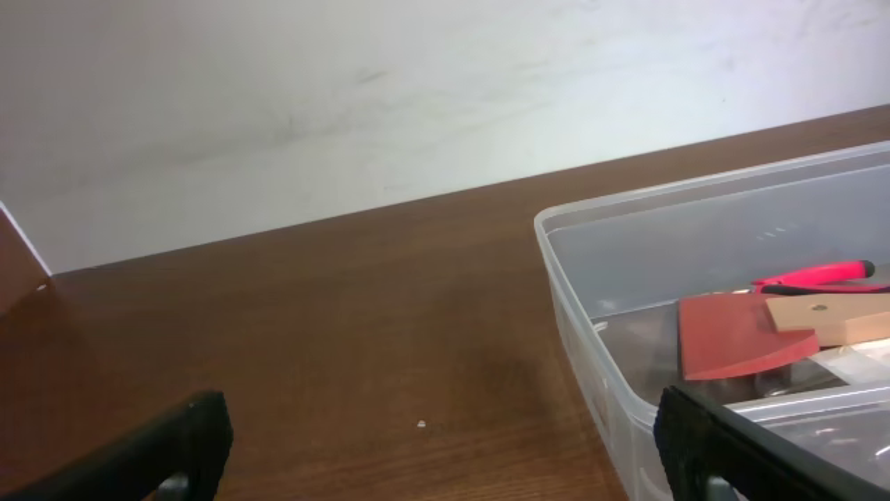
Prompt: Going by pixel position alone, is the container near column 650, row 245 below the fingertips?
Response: no

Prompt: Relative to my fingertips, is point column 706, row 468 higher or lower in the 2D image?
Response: lower

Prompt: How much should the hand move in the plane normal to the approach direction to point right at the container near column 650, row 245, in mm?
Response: right by 149 mm; down by 69 mm

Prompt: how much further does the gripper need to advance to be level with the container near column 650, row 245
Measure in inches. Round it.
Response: around 9 in

